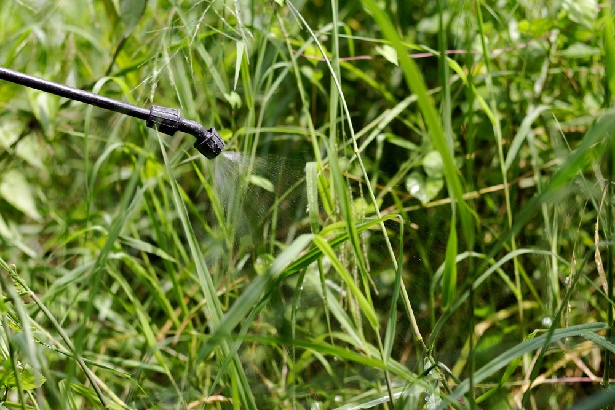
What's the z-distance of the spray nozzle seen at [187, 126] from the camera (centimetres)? 49.2 centimetres, roughly.
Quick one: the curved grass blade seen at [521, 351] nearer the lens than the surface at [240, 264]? Yes
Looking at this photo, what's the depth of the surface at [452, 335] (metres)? Depth: 0.644 metres.
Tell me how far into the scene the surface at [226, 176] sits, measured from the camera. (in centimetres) The depth is 68.1 centimetres.
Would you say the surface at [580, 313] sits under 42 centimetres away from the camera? No
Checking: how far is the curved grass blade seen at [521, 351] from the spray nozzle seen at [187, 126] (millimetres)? Estimated: 355 millimetres.
